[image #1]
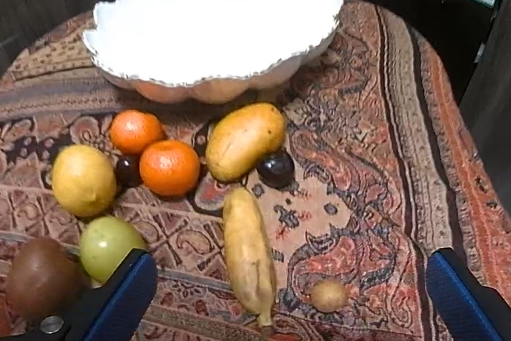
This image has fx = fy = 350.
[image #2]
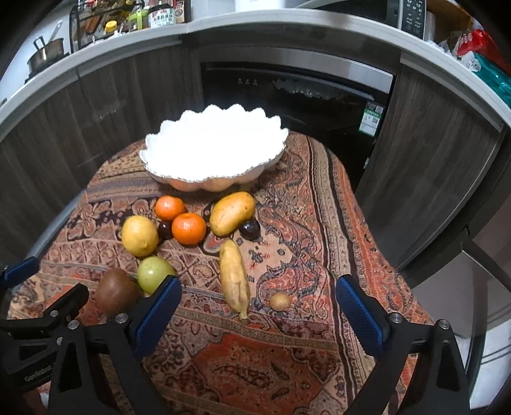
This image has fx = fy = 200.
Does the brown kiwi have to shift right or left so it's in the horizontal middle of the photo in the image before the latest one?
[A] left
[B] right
B
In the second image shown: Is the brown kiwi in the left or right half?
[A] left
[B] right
A
